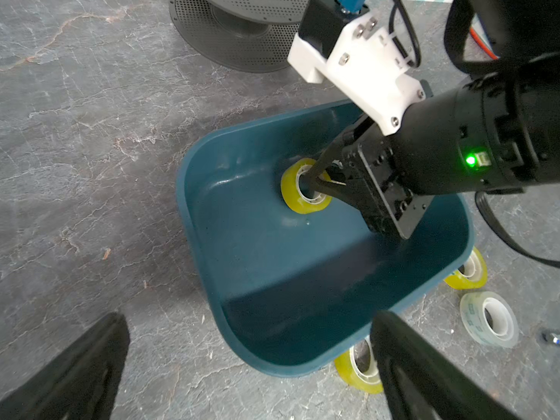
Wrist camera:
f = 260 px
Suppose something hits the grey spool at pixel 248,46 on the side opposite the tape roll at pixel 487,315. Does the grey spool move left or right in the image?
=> Right
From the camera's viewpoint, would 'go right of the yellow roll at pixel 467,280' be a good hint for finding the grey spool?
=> No
